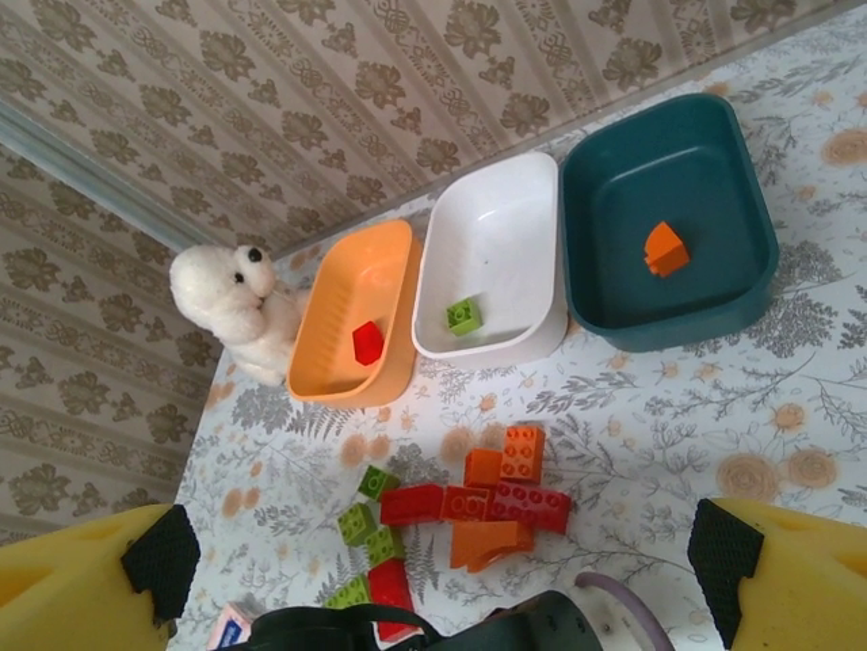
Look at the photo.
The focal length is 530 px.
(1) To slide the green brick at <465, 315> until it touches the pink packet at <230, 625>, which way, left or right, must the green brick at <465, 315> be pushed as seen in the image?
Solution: Left
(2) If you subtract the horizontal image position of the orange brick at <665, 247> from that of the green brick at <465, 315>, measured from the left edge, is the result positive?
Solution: No
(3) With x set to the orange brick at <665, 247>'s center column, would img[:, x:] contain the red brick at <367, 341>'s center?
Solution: No
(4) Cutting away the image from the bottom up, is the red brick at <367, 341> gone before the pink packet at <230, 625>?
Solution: No
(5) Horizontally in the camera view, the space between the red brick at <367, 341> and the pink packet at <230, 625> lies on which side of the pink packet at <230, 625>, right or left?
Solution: Right
